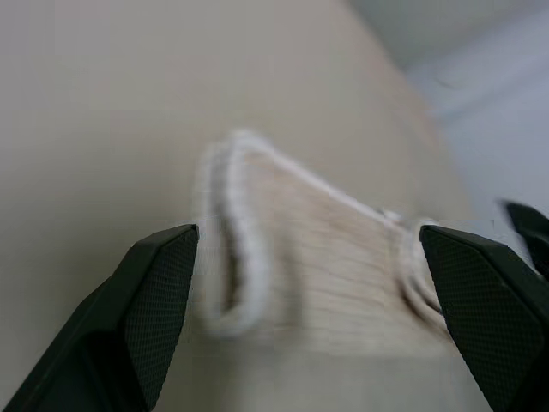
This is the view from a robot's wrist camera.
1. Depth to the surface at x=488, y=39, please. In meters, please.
0.832 meters
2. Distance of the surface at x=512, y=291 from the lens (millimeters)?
64 millimeters
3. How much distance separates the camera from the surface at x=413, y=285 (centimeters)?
26.2 centimeters
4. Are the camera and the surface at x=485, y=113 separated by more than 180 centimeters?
No
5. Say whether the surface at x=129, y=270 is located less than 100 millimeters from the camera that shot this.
Yes
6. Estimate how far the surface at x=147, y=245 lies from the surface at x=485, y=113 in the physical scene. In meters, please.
0.958 meters
